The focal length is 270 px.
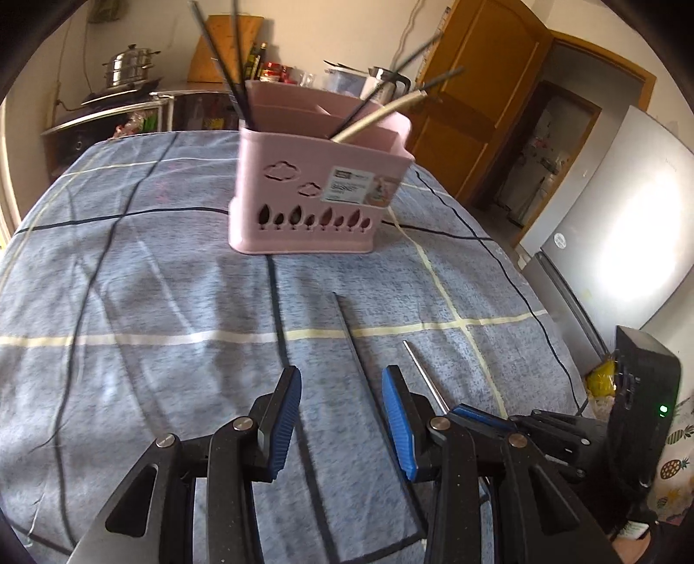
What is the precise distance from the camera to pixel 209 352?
0.509 ft

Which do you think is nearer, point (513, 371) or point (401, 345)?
point (401, 345)

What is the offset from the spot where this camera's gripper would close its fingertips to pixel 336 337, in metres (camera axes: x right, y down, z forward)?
(-0.005, -0.010, 0.066)

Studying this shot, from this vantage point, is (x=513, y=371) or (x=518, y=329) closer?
(x=513, y=371)

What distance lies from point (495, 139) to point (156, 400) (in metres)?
2.026

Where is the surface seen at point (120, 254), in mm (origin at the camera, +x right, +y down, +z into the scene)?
(-199, -44, 173)

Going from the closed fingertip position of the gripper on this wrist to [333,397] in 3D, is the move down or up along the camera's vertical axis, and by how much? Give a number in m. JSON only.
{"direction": "down", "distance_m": 0.026}

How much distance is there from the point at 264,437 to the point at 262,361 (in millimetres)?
98

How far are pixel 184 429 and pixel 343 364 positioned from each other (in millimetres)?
115

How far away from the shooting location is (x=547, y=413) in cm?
15.0

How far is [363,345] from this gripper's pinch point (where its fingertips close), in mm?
70

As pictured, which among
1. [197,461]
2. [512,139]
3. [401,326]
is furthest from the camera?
[512,139]

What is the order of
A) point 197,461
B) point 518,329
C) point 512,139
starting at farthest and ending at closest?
point 512,139
point 518,329
point 197,461

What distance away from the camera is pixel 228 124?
1112mm

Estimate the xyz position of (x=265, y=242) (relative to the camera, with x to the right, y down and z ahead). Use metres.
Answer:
(-0.070, -0.055, 0.229)

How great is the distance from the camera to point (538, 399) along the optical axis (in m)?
0.215

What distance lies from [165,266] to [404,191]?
387mm

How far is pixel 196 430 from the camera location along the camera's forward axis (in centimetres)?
12.3

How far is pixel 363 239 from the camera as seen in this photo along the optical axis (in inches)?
10.58

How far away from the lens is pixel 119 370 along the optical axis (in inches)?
4.82

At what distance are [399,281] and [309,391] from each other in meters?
0.145

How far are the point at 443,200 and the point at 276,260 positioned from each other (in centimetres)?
38.9

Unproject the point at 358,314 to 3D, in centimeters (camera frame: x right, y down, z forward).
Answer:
(1.2, 0.9, 21.8)

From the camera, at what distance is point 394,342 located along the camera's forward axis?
0.688 ft

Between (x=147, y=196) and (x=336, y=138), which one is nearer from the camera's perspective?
(x=336, y=138)

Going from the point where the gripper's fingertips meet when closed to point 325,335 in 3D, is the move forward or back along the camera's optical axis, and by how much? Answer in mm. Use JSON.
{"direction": "forward", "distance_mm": 64}

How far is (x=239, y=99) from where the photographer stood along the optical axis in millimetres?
136
